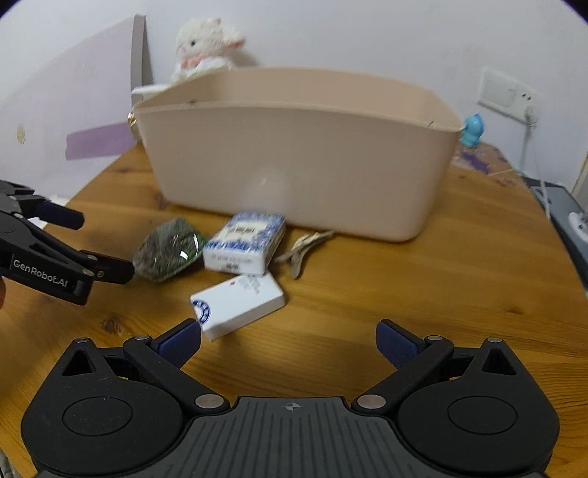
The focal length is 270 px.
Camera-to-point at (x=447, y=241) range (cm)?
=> 24.8 centimeters
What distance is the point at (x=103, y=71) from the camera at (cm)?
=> 46.5 centimeters
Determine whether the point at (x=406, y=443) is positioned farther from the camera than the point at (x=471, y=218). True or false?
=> False
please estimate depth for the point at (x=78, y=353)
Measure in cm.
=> 6.8 centimeters
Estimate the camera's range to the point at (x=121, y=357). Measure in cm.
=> 7.6 centimeters
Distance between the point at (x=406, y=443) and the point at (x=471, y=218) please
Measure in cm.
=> 31.5 centimeters
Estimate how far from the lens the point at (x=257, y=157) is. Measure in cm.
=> 19.8 centimeters
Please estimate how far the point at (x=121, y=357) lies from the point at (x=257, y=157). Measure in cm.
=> 16.7 centimeters
